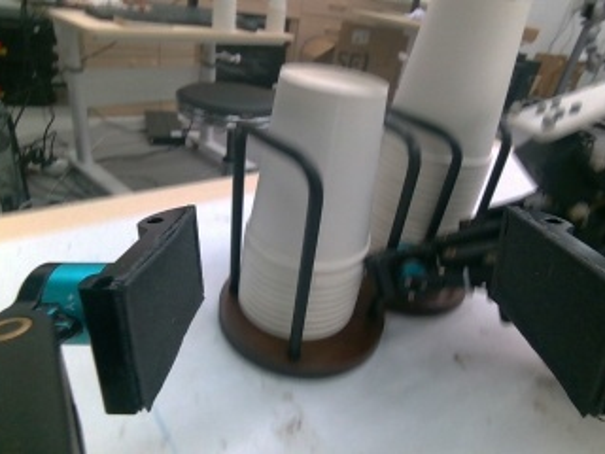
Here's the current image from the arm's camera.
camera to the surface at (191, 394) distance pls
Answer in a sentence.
The depth is 214 mm.

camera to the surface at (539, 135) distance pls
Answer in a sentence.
The depth is 194 mm.

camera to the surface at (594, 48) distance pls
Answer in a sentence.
The depth is 4069 mm.

